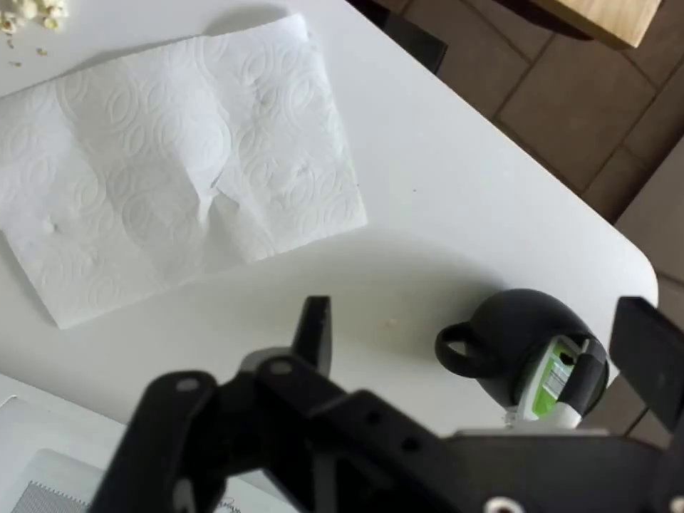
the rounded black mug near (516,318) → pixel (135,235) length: 31.8 cm
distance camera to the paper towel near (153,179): 41.7 cm
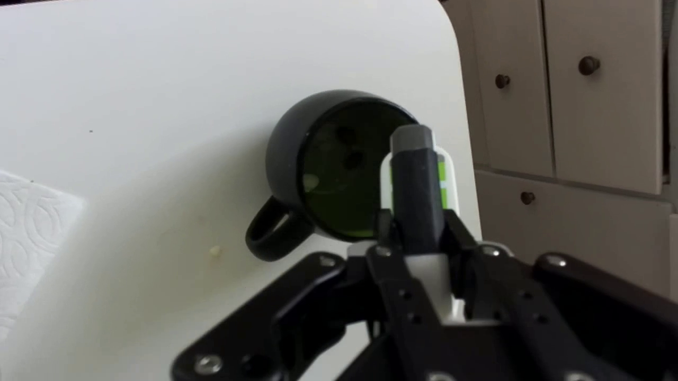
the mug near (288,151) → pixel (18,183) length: 19.3 cm
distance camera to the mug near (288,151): 23.1 cm
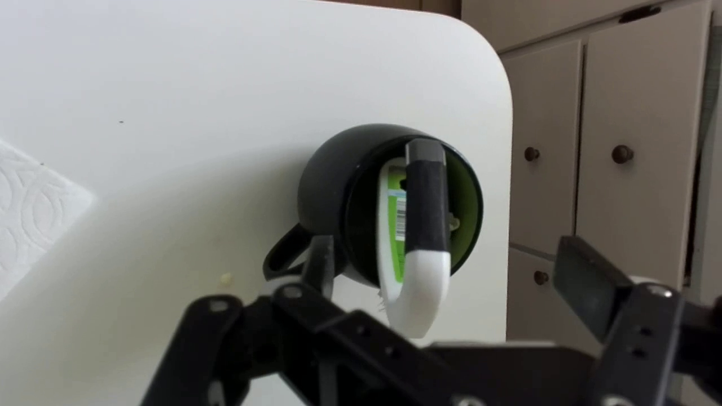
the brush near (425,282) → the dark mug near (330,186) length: 8.4 cm
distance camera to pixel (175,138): 27.7 cm
